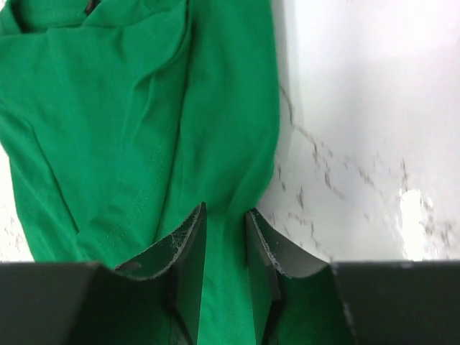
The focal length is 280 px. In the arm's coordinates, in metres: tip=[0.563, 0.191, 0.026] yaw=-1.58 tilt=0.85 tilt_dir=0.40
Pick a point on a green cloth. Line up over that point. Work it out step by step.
Green cloth: at (139, 107)
Spot straight below the gripper: (225, 212)
Gap right in the picture ≈ -0.053 m
Gap up in the picture ≈ 0.058 m
Picture right, in the arm's axes = (cos(yaw), sin(yaw)) = (cos(-1.58), sin(-1.58)) = (-0.009, -1.000)
Picture up, in the arm's axes = (-sin(yaw), cos(yaw)) = (1.000, -0.009)
Move = gap right × picture right + gap up × picture up = -0.053 × (-0.009, -1.000) + 0.058 × (1.000, -0.009) = (0.058, 0.052) m
New position = tip + move = (0.563, 0.191) + (0.058, 0.052) = (0.621, 0.243) m
Length of the move = √(0.058² + 0.052²) = 0.078 m
Lined up before the move (within 0.02 m)? 0.078 ≥ 0.02, so no
